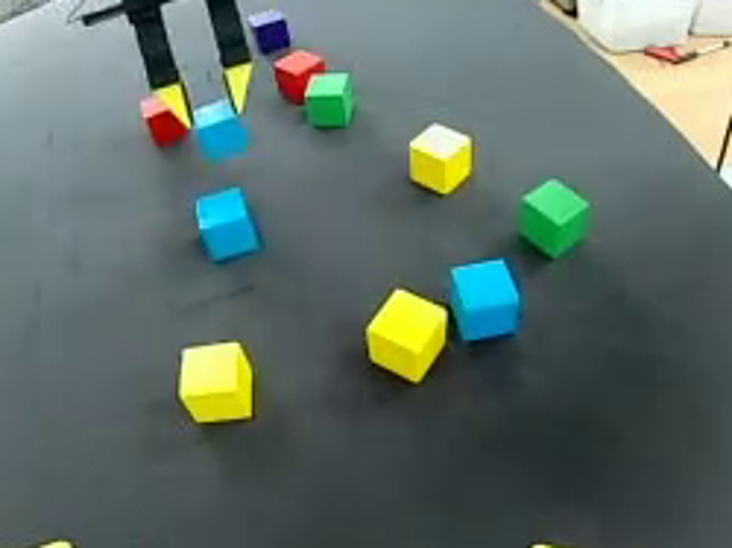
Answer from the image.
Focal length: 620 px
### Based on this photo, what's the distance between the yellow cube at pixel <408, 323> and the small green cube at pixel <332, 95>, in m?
The small green cube at pixel <332, 95> lies at a distance from the yellow cube at pixel <408, 323> of about 0.216 m.

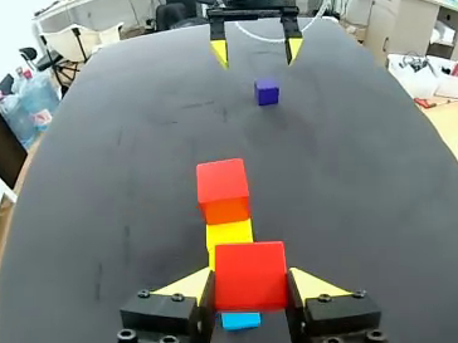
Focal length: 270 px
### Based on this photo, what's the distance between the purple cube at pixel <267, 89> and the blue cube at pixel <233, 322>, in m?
The blue cube at pixel <233, 322> lies at a distance from the purple cube at pixel <267, 89> of about 0.307 m.

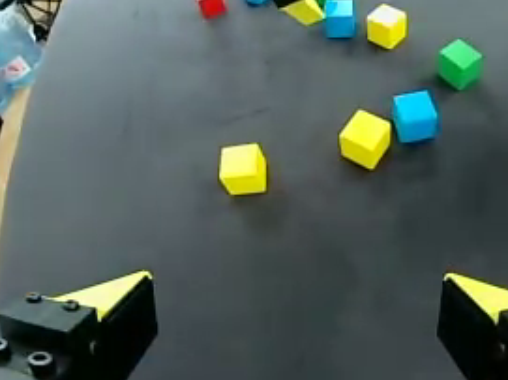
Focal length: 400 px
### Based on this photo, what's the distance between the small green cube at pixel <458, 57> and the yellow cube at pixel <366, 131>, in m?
The yellow cube at pixel <366, 131> lies at a distance from the small green cube at pixel <458, 57> of about 0.119 m.

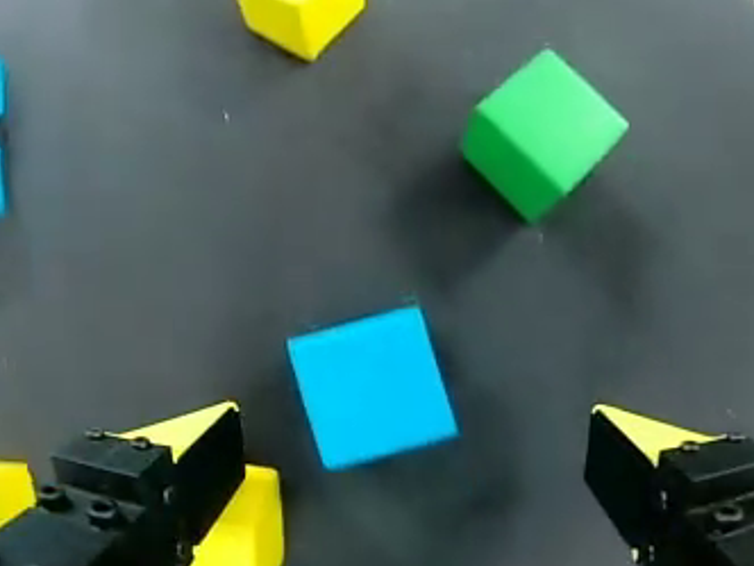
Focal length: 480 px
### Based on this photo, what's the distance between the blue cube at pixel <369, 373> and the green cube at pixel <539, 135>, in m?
The green cube at pixel <539, 135> lies at a distance from the blue cube at pixel <369, 373> of about 0.068 m.

